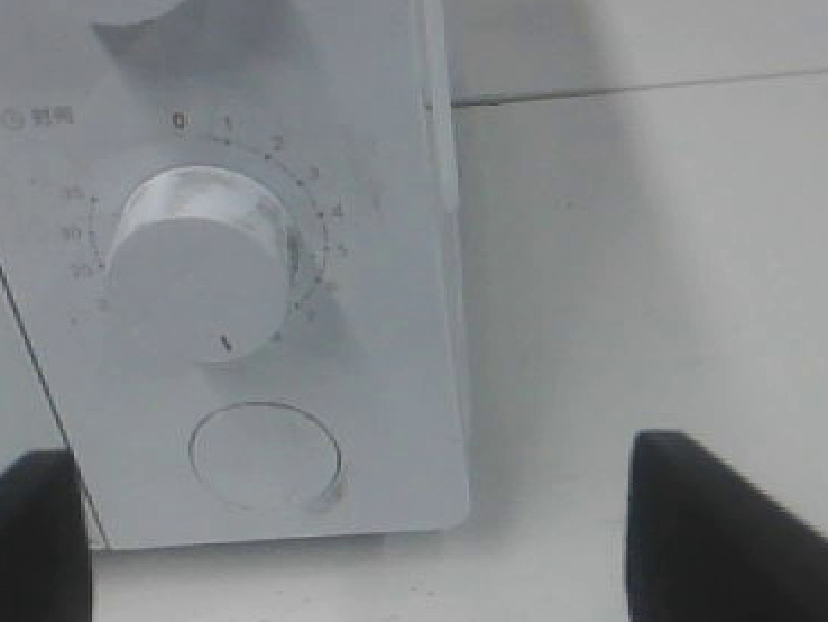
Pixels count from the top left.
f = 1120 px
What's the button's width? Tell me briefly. roughly 3.4 cm
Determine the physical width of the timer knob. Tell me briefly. 3.4 cm or so.
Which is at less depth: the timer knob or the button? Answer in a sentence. The timer knob is closest.
